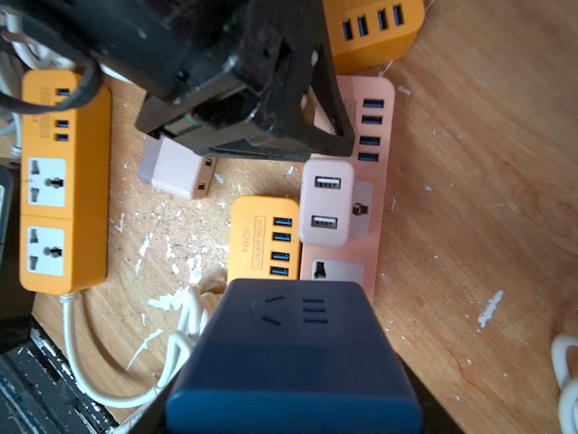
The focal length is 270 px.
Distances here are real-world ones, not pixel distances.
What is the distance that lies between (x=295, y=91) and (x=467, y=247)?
6.47 inches

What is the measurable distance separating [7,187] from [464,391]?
37.3 cm

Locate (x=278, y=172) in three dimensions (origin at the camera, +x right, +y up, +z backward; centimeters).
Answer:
(-0.8, 3.2, -21.0)

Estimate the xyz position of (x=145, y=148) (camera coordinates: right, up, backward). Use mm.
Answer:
(-103, 46, -198)

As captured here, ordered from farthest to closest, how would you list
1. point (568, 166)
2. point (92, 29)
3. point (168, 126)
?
point (568, 166)
point (168, 126)
point (92, 29)

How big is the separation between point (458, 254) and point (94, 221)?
0.282 metres

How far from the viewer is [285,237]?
7.21 inches

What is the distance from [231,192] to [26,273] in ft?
0.560

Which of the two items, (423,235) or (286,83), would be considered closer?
(286,83)

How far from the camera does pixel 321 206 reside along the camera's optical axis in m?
0.150

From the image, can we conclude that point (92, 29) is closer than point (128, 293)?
Yes

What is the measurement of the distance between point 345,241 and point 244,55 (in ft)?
0.327

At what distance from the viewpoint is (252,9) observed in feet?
0.282

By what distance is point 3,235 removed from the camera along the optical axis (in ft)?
0.705

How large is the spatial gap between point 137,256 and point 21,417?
7.59 inches

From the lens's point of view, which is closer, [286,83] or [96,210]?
[286,83]

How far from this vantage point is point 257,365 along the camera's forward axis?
6.6cm

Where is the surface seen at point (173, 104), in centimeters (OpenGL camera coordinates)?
(-4.5, 4.1, -10.7)

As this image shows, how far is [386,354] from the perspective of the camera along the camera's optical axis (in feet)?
0.235

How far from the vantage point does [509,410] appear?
0.193 metres

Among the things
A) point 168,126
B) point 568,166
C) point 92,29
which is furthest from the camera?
point 568,166

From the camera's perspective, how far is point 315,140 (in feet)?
0.430

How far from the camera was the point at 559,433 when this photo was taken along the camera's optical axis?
18.8cm
